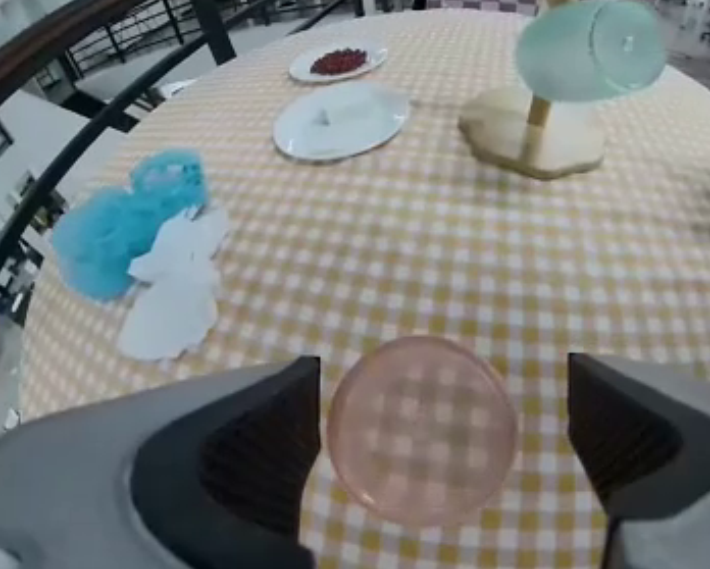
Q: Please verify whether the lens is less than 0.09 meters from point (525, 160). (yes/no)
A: no
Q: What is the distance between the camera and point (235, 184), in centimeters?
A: Close to 31.2 centimeters.
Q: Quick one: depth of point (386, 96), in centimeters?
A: It's roughly 32.4 centimeters from the lens.
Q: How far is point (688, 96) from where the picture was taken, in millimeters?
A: It's about 219 millimeters away.
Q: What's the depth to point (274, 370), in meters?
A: Maybe 0.084 meters.
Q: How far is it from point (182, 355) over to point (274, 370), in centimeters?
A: roughly 18.7 centimeters
